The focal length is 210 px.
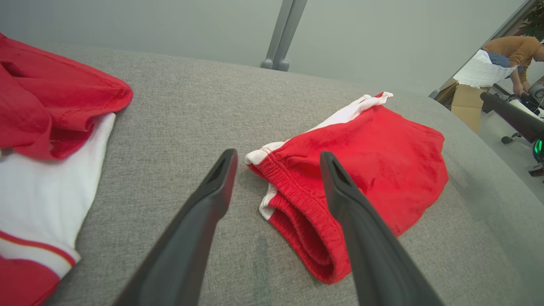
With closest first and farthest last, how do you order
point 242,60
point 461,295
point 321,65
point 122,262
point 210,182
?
1. point 210,182
2. point 122,262
3. point 461,295
4. point 242,60
5. point 321,65

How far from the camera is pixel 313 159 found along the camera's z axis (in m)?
0.162

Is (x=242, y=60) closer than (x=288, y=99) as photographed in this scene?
No

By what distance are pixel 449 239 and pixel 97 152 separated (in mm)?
334

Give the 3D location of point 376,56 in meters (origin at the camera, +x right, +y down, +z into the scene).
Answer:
(0.361, -0.307, 0.692)

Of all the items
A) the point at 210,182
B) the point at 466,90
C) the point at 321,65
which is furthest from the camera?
the point at 466,90

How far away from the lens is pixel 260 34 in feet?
1.712

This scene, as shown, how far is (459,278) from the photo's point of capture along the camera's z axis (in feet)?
0.612

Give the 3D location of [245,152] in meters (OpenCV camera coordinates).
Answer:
(-0.024, 0.005, 0.194)

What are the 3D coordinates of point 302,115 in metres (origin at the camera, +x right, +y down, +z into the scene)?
(0.040, -0.040, 0.259)

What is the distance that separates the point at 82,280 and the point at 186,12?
1.564 ft

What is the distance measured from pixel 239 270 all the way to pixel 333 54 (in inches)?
26.26

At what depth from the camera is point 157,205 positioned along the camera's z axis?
0.142 m

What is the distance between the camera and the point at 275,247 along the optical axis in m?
0.150

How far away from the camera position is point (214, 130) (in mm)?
200

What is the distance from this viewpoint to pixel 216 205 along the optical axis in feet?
0.260

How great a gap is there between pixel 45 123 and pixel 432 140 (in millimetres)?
381

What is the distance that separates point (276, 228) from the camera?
15.9 centimetres

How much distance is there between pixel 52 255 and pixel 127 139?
0.298 ft

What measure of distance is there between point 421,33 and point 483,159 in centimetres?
50.8

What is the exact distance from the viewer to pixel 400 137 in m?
0.254

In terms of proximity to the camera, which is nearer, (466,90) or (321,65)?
(321,65)

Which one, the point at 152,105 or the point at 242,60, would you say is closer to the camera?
the point at 152,105
